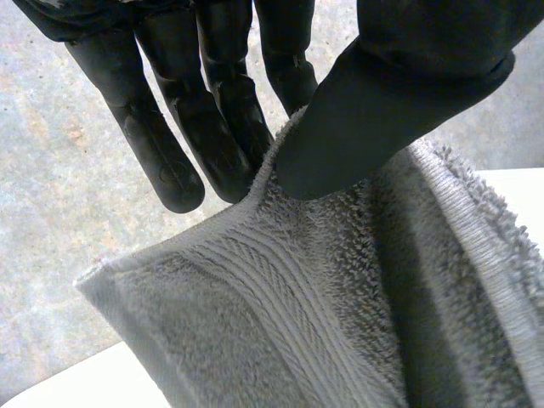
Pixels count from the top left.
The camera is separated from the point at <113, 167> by 65.0 cm.
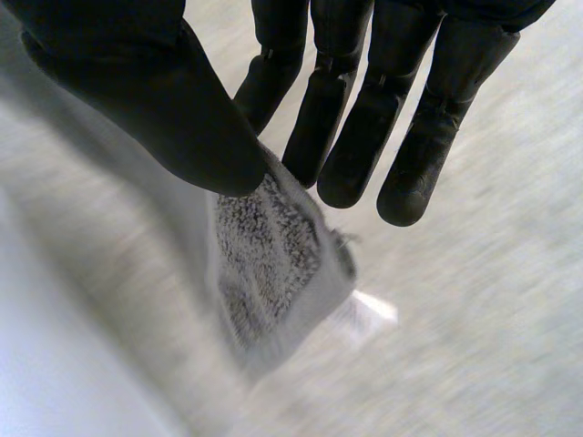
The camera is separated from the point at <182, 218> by 61.6 cm.
